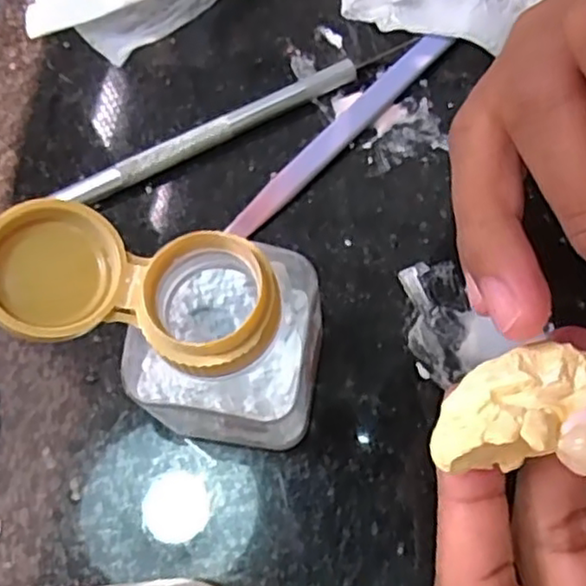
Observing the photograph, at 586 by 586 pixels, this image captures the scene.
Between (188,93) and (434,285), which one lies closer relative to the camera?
(434,285)

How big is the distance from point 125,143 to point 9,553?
129mm

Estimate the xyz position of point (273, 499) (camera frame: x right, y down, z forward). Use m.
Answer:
(-0.005, 0.054, 0.192)

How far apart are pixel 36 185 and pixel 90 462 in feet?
0.311

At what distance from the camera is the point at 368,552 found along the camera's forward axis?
0.609 feet

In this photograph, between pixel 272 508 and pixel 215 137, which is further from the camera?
pixel 215 137

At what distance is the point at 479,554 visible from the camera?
0.502ft

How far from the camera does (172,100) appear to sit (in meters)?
0.239

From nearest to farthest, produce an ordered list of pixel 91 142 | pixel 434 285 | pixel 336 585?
1. pixel 336 585
2. pixel 434 285
3. pixel 91 142

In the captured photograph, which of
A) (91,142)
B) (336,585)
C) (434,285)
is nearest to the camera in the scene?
(336,585)

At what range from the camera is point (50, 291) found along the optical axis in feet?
0.479

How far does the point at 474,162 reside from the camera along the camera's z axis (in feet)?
0.493

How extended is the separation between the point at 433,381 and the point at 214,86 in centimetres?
12.8

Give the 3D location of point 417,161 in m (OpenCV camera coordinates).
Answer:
(0.042, -0.045, 0.224)

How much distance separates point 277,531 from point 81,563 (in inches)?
2.02

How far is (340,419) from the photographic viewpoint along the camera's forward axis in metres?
0.198

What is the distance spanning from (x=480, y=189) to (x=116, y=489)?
126 millimetres

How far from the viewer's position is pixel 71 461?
0.199 metres

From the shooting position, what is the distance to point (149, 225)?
0.221m

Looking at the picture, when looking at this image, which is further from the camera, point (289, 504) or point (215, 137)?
point (215, 137)

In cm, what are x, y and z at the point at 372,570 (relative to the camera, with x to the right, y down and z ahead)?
(2.1, 7.0, 18.4)

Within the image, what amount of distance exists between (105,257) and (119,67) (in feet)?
0.404

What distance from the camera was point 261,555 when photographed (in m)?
0.187
